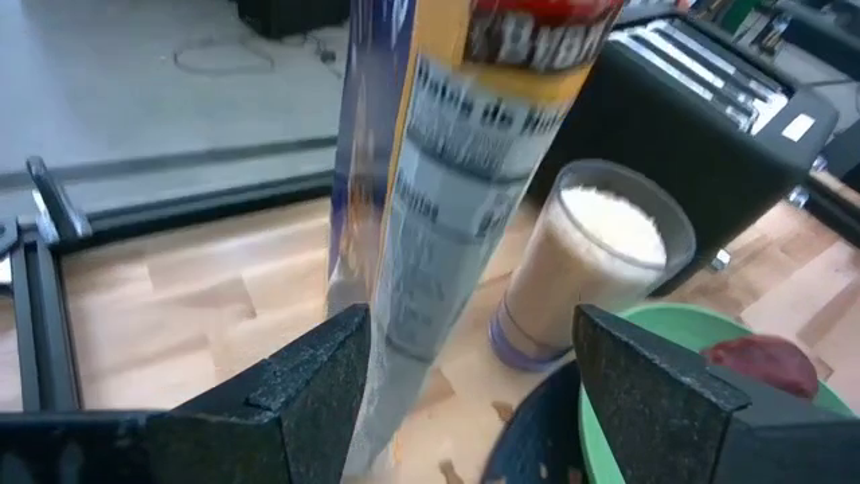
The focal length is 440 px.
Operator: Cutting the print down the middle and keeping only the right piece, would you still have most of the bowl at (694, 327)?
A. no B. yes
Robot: B
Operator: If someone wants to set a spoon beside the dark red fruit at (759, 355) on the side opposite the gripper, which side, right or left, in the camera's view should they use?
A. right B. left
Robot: A
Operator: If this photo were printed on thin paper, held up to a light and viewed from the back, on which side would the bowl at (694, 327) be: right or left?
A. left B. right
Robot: A
